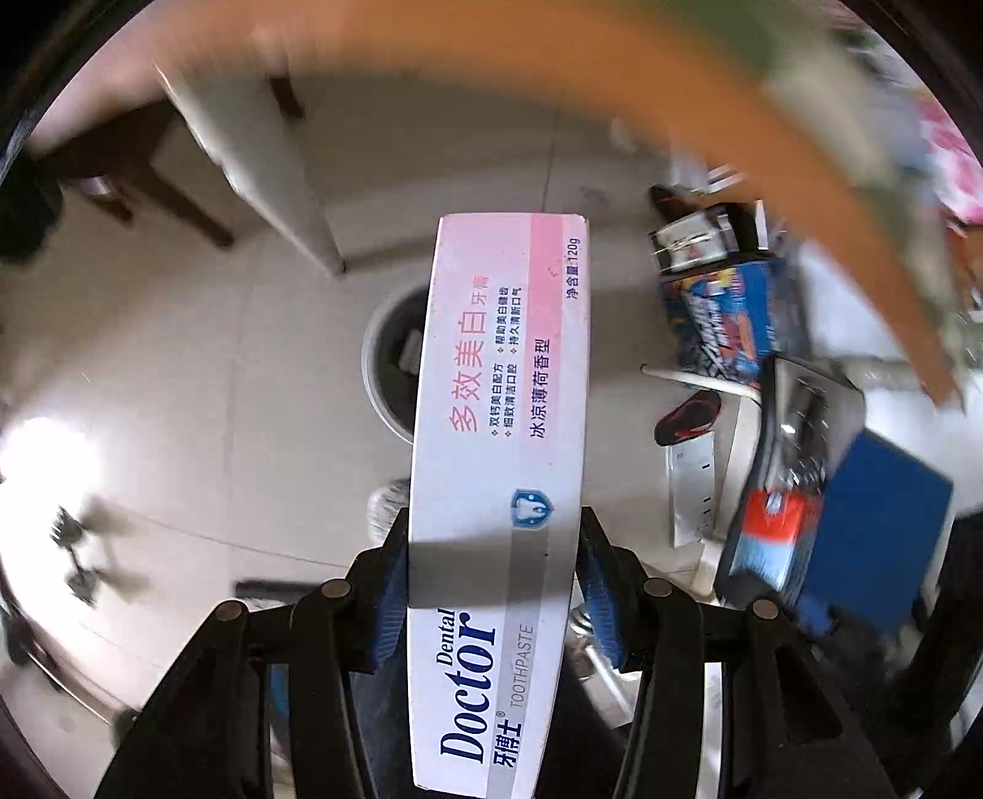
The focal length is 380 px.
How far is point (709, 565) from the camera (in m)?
1.019
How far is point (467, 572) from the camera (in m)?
0.100
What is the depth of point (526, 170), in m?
0.749
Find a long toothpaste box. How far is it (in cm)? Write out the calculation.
Pixel: (507, 337)
Edge pixels: (411, 499), (580, 510)
Size in pixels = √((580 - 411)² + (510 - 499)²) = 169 px
Real size ≈ 4.7 cm
Distance from the camera = focal length · real size / size in pixels = 380 · 4.7 / 169 = 10.6 cm
